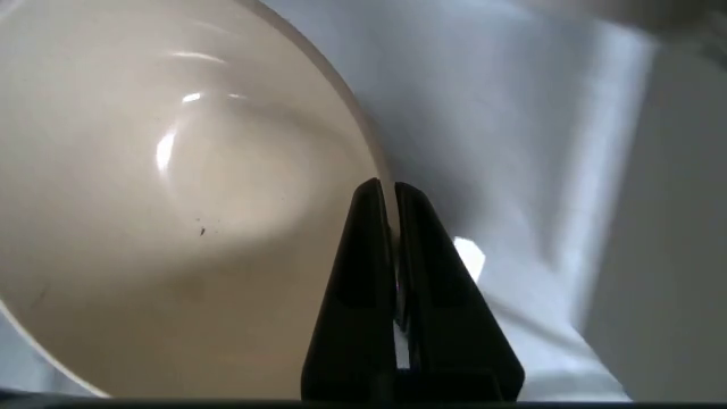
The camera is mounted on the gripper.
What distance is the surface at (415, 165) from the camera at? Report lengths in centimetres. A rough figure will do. 59cm.
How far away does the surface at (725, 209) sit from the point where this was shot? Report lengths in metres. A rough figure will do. 0.30m.
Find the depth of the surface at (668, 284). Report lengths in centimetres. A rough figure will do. 35cm.
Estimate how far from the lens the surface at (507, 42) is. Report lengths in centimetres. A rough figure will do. 51cm.
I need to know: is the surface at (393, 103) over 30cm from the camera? Yep.
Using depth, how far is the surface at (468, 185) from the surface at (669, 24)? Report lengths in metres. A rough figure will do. 0.30m.
